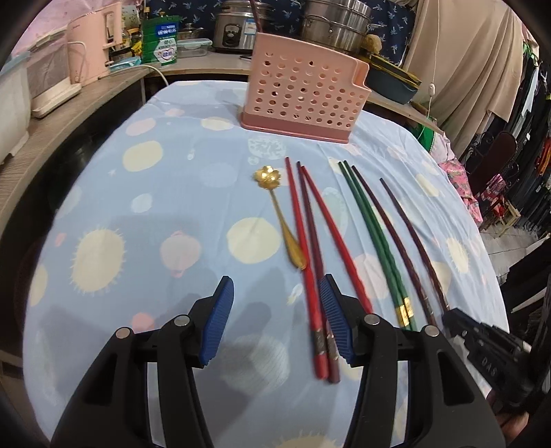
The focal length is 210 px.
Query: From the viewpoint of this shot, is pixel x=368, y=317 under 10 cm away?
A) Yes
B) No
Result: A)
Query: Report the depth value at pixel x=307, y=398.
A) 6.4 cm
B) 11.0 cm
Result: B)
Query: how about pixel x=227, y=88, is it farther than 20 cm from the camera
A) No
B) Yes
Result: B)
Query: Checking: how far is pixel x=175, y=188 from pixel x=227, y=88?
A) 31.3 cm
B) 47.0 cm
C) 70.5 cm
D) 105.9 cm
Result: A)
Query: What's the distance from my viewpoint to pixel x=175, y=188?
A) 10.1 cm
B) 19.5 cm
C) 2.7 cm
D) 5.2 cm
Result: B)
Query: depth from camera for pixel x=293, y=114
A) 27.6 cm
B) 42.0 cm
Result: A)
